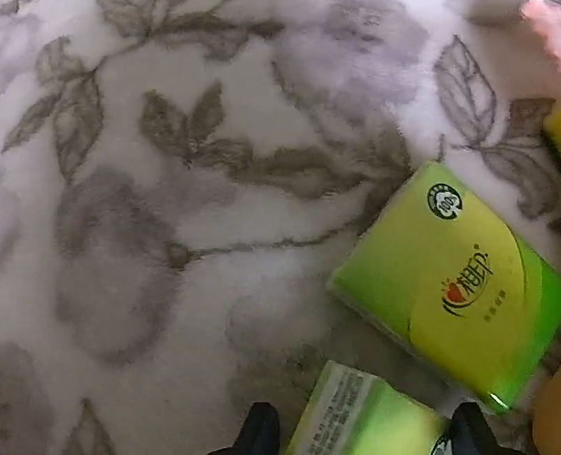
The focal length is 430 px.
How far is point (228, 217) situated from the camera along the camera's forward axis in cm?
13.6

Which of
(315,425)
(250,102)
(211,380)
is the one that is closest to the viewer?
(315,425)

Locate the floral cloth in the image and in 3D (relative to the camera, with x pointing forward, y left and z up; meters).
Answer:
(83,172), at (0.140, 0.069, 0.021)

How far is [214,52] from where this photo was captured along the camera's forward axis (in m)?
0.15

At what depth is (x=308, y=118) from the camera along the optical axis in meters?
0.15

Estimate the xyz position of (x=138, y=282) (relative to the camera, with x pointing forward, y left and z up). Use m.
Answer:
(0.131, 0.045, -0.016)

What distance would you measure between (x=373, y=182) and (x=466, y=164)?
0.118ft

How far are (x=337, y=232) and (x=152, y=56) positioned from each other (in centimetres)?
9.8

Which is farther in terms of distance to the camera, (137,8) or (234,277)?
(137,8)

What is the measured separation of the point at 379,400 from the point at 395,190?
0.08 meters

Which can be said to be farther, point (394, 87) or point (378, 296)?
point (394, 87)

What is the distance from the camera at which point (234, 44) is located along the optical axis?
153 millimetres

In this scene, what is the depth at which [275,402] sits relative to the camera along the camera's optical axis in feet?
0.40

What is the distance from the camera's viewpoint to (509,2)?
15.6cm

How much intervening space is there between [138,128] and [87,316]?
0.07m

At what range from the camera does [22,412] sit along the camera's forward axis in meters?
0.12

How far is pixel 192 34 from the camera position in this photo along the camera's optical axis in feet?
0.51

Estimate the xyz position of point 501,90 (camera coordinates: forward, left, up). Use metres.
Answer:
(0.153, -0.086, 0.060)
